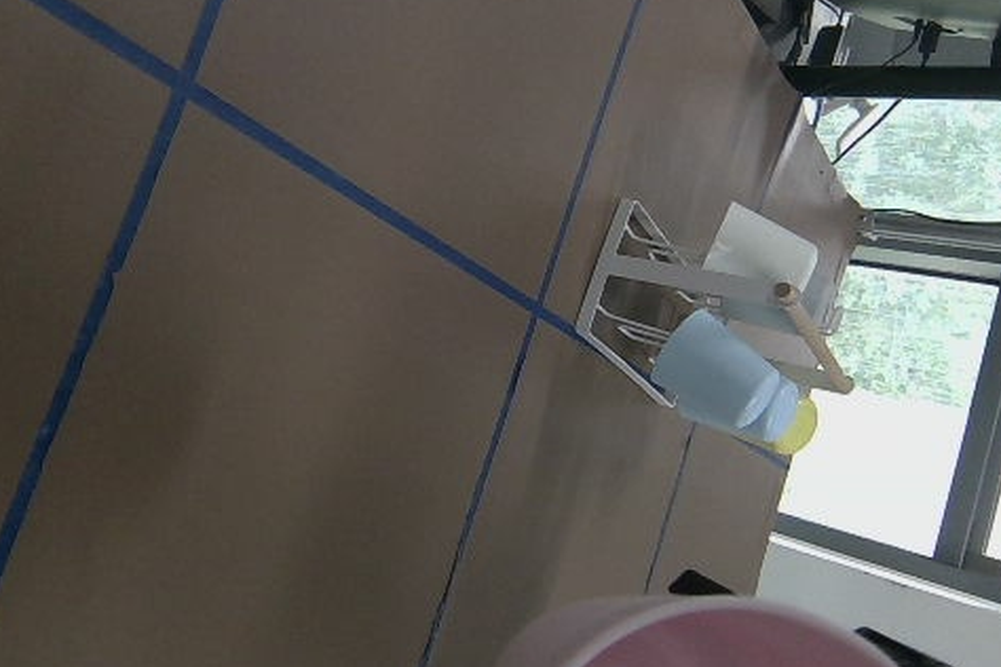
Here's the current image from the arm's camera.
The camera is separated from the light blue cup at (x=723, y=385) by 80 centimeters.
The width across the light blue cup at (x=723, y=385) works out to 10 centimeters.
